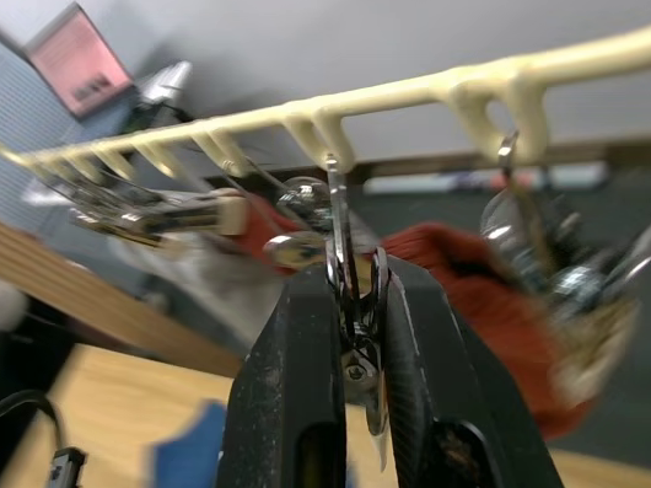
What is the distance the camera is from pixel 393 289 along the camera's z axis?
8.5 centimetres

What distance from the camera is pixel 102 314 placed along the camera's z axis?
0.533 m

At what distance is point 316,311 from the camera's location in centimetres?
7.7

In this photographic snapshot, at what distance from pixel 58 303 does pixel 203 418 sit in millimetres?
214

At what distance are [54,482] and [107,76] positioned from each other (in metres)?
1.154

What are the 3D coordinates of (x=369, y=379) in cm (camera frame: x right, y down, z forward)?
(0.8, 2.6, 9.4)

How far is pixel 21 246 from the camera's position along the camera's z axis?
1.524 ft

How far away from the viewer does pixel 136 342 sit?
56.6 cm

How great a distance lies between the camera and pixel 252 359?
0.072 metres

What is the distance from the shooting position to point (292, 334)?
0.235 ft

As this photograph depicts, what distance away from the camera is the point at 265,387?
0.214 feet

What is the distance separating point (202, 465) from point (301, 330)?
1.194ft

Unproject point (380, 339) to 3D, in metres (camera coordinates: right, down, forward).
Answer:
(0.010, 0.018, 0.092)

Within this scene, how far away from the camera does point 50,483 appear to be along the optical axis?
0.235 m

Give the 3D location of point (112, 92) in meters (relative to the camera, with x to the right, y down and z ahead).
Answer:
(-0.548, -0.388, 1.198)
